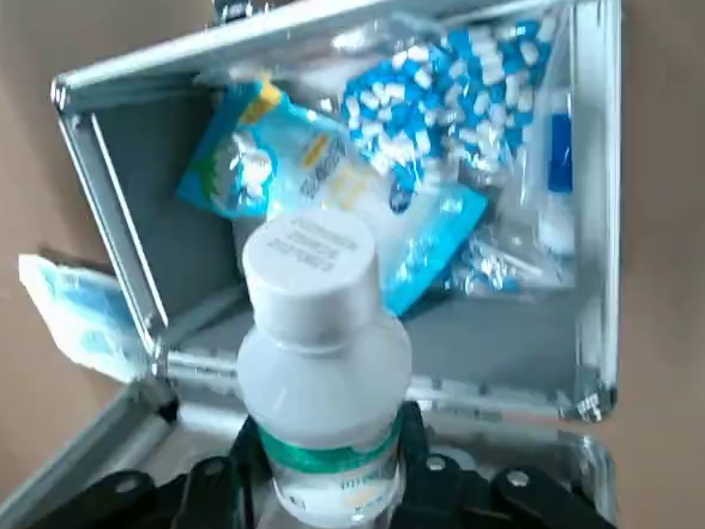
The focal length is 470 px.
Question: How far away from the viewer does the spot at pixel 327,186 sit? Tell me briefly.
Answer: The spot at pixel 327,186 appears at a camera distance of 265 mm.

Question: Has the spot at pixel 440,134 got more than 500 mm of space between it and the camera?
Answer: nope

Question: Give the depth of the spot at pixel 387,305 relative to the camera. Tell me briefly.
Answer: In camera coordinates, the spot at pixel 387,305 has a depth of 261 mm.

